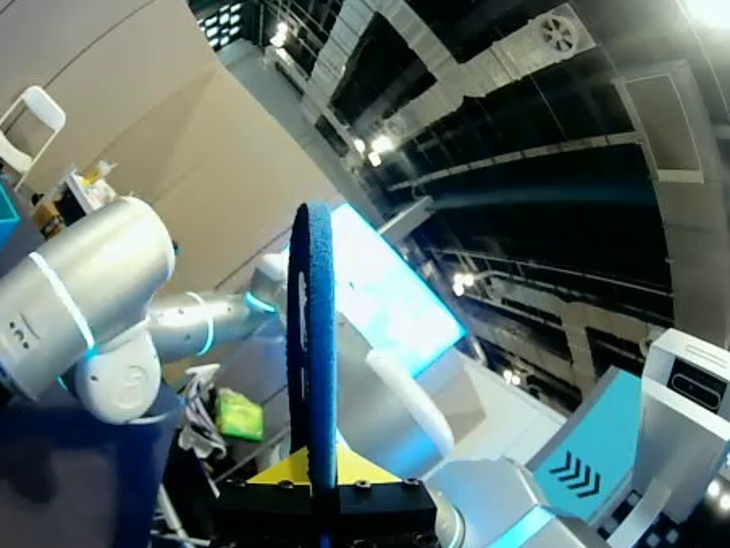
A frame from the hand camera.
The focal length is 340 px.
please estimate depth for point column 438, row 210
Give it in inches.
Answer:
The depth is 254.4 inches.
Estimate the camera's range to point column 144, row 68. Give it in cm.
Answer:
Approximately 171.8 centimetres.
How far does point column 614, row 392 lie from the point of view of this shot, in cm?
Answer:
168.9 centimetres, roughly.
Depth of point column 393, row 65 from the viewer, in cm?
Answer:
It's roughly 472.9 centimetres from the lens.
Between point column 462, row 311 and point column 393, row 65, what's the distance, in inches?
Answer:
Estimated: 196.3 inches.
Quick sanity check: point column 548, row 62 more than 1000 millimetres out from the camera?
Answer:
Yes.
